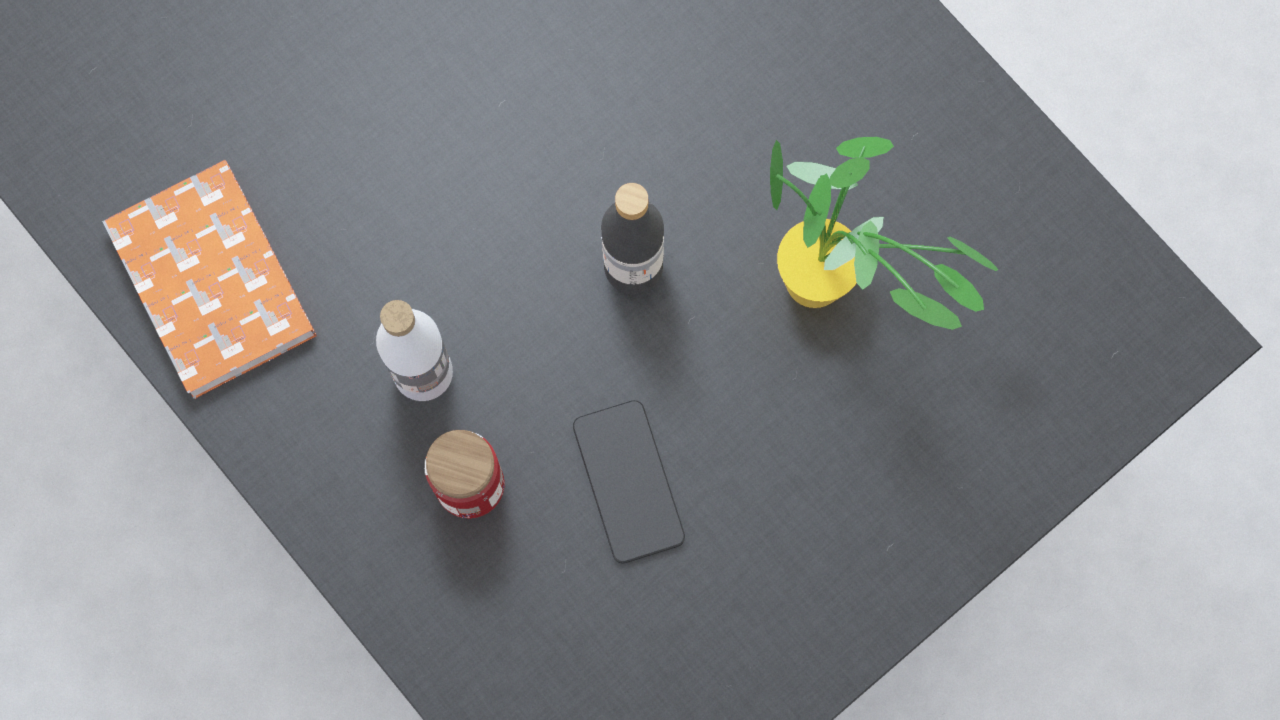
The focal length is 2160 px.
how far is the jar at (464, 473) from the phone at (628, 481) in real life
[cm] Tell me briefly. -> Around 19 centimetres, point to point.
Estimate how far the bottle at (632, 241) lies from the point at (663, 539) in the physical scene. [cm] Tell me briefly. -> Close to 30 centimetres.
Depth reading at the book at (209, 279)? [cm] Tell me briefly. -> 216 centimetres or so.
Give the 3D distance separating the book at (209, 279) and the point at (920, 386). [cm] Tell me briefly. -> 72 centimetres or so.
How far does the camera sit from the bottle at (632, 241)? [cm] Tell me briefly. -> 203 centimetres or so.
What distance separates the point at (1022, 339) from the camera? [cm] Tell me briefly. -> Looks like 217 centimetres.
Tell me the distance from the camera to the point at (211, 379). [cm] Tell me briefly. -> Somewhere near 214 centimetres.
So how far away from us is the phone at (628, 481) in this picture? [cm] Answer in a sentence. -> That's 214 centimetres.
